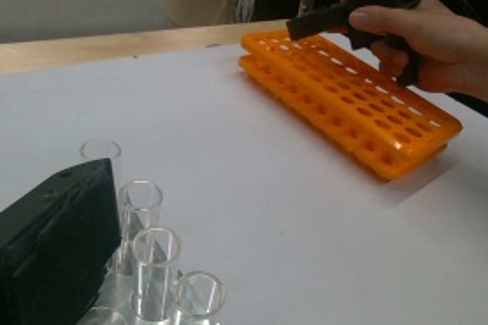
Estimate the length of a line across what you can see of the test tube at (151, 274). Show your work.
Physical size: about 1.7 cm
Edges: (134, 274), (176, 274)
Size in the image = 176 - 134 = 42 px
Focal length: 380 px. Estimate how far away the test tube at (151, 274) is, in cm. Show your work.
Distance from the camera = focal length * physical size / size in the image = 380 * 1.7 / 42 = 15.4 cm
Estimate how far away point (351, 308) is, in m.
0.252
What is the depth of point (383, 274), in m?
0.281
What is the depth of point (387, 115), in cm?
37.6
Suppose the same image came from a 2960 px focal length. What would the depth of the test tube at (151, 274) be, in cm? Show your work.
Distance from the camera = focal length * physical size / size in the image = 2960 * 1.7 / 42 = 119.8 cm
